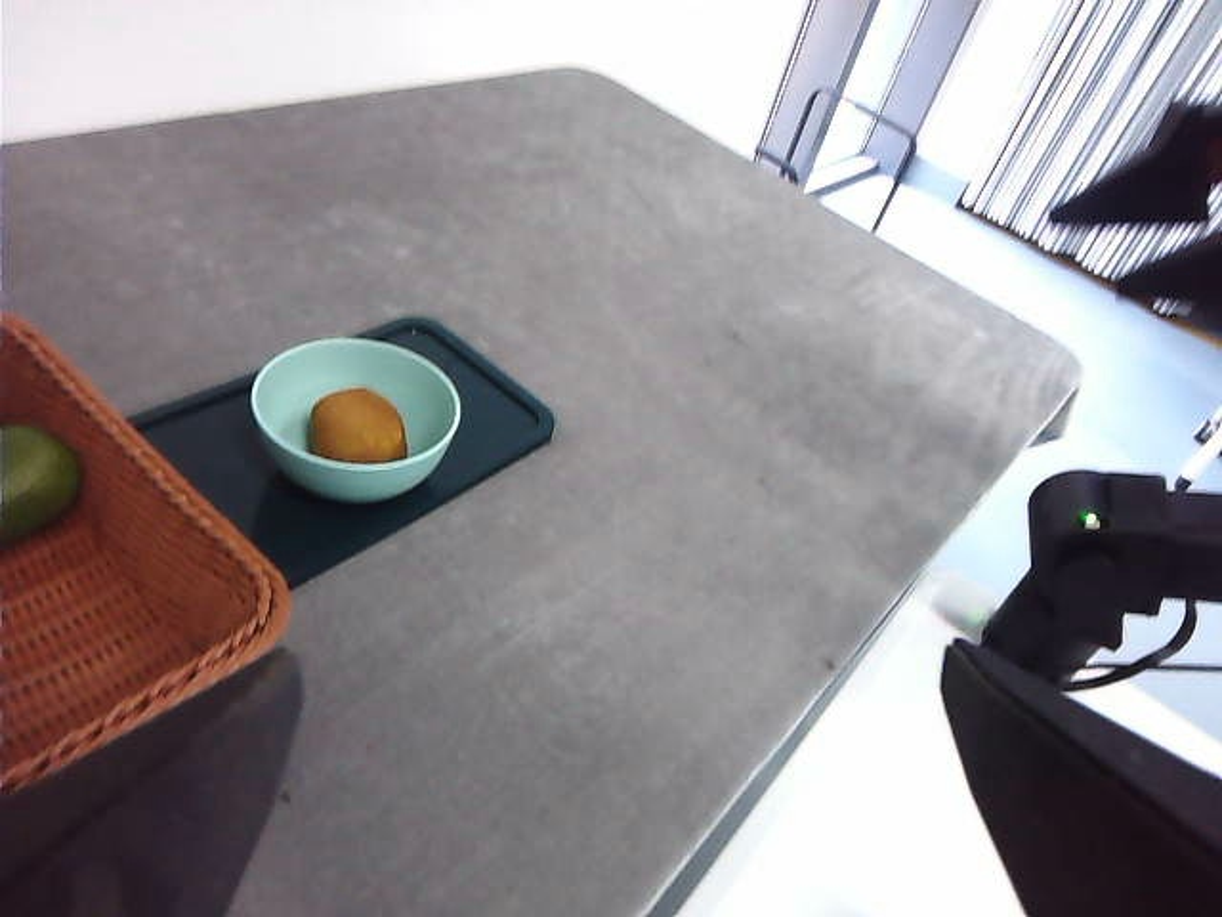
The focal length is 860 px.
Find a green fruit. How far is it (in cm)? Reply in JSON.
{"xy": [41, 472], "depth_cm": 43.4}
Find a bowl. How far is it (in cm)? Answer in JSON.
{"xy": [312, 371], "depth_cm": 55.9}
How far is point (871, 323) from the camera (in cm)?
89.8
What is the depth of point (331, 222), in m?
0.770
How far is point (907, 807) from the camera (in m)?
0.488
